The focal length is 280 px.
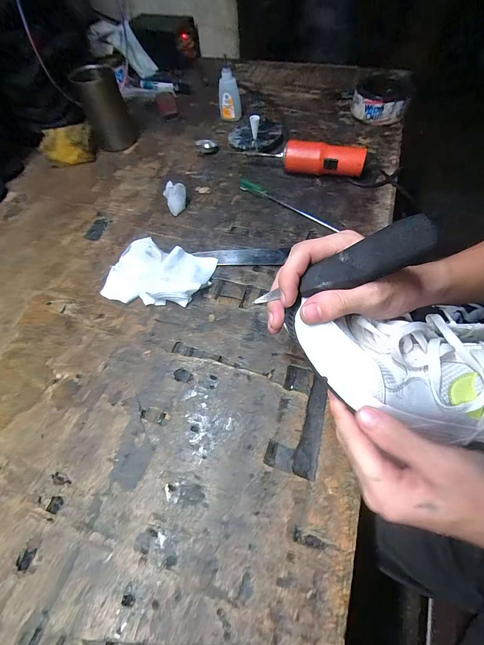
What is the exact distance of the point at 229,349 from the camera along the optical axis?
0.325m

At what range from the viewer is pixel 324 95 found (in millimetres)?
634

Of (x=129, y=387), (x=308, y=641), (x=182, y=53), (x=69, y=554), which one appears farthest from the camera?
(x=182, y=53)

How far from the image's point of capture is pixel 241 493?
0.823 feet

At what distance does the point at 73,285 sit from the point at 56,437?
20.2cm

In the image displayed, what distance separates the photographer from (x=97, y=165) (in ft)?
1.755

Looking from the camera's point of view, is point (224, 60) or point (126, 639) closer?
point (126, 639)

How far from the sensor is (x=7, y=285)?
395 millimetres

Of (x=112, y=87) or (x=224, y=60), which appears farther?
(x=224, y=60)

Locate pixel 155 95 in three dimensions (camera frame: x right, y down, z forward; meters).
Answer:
(-0.204, -0.534, 0.660)

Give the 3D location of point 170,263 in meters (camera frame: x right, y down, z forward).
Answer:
(-0.094, -0.078, 0.372)

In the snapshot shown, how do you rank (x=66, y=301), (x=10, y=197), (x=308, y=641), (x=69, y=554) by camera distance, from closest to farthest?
1. (x=308, y=641)
2. (x=69, y=554)
3. (x=66, y=301)
4. (x=10, y=197)

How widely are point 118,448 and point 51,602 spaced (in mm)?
115

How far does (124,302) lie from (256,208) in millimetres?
247

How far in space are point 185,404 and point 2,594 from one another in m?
0.199

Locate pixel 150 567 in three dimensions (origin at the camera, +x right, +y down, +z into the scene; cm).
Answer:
(-7.4, 19.8, 22.7)

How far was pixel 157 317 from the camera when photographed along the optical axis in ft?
1.154

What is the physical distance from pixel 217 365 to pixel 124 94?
30.29 inches

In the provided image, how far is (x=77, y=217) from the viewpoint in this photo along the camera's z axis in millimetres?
465

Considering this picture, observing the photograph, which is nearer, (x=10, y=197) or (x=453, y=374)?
(x=453, y=374)

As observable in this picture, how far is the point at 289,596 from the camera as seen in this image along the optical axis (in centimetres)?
21.5

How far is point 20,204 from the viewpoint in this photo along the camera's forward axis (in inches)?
19.63

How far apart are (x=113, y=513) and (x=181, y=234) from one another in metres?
0.352
